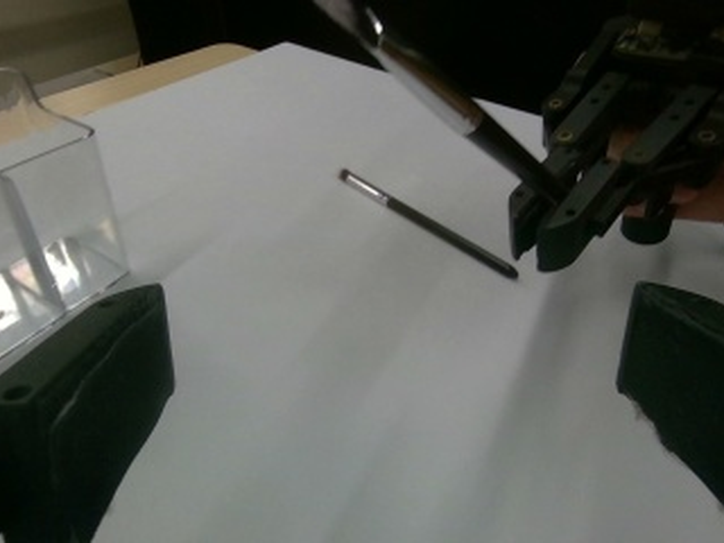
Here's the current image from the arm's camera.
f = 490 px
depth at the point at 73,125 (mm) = 221
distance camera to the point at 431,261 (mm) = 307
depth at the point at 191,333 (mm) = 245
